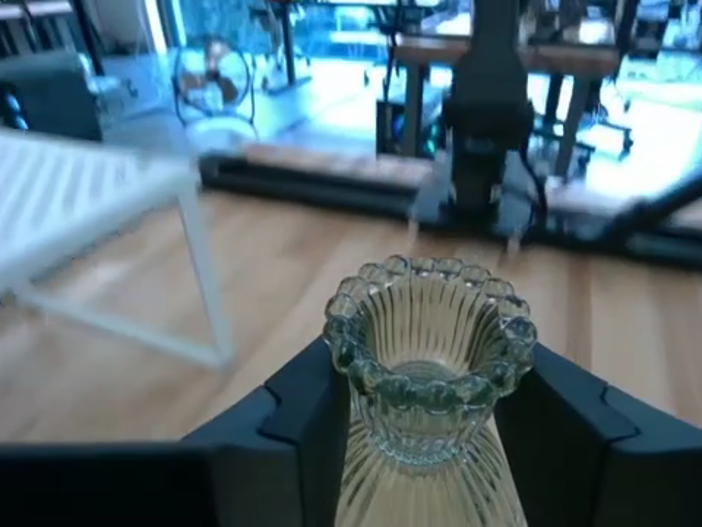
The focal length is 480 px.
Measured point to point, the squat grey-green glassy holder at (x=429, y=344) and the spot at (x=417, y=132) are 187.7 centimeters apart.
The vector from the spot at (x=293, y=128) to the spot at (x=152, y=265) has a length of 339.5 centimeters.
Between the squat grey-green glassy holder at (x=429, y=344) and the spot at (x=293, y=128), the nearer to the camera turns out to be the squat grey-green glassy holder at (x=429, y=344).
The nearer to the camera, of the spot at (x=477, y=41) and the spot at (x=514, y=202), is the spot at (x=477, y=41).
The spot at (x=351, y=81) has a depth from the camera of 493.3 centimeters.
